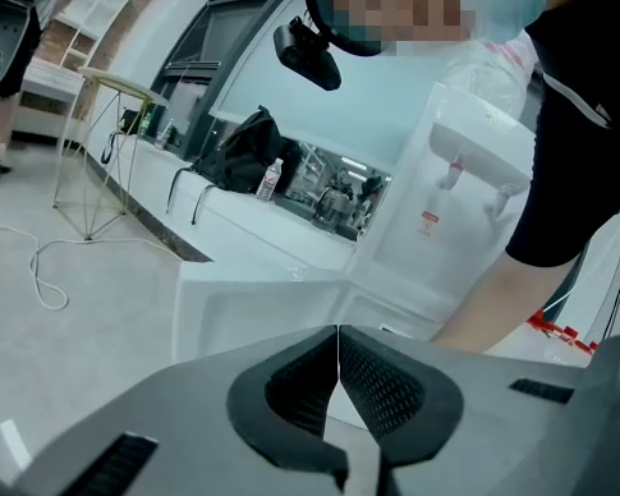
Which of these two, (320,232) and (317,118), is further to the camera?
(317,118)

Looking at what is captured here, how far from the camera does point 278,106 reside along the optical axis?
1.070 m

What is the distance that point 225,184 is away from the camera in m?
0.845

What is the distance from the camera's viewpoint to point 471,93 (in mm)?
241

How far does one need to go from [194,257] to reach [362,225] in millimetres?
913

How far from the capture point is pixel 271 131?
893 millimetres

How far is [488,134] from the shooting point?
9.75 inches

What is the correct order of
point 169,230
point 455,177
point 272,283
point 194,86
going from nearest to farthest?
point 272,283
point 455,177
point 169,230
point 194,86

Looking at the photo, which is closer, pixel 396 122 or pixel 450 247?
pixel 450 247

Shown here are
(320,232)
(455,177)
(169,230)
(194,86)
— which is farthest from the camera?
(194,86)

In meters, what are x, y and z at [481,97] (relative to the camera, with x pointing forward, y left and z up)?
(0.274, -0.405, 0.365)

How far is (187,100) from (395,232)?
2.144 metres

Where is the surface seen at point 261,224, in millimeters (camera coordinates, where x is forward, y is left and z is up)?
(806, 205, 98)

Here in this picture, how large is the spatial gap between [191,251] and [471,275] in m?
1.128

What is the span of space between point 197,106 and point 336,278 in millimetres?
1577

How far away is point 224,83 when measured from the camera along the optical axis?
1.116 metres

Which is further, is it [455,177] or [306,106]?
[306,106]

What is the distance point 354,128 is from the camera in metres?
0.970

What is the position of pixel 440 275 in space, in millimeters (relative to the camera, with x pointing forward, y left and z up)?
(365, -284, -66)

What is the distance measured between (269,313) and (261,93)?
1.415m

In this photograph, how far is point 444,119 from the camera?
273 mm

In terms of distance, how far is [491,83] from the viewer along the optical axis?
0.244m

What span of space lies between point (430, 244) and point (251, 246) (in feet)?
2.271
